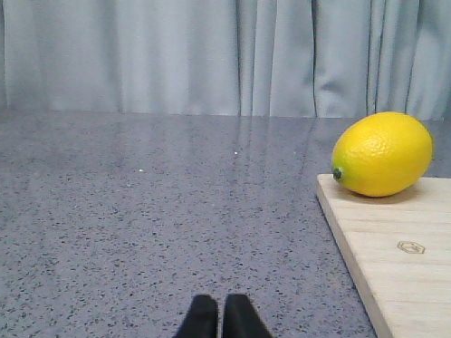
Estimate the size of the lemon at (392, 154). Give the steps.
Physical size ≈ 7.7 cm
Edges: (332, 154), (432, 154)
Size in the image = 432 - 332 = 100 px
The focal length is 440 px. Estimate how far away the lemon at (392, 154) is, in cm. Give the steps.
Depth = focal length * physical size / size in the image = 440 * 7.7 / 100 = 33.9 cm
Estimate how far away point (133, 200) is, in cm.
39.5
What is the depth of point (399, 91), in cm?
72.2
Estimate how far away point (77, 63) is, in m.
0.69
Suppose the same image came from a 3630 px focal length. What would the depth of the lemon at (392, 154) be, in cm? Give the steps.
Depth = focal length * physical size / size in the image = 3630 * 7.7 / 100 = 279.5 cm
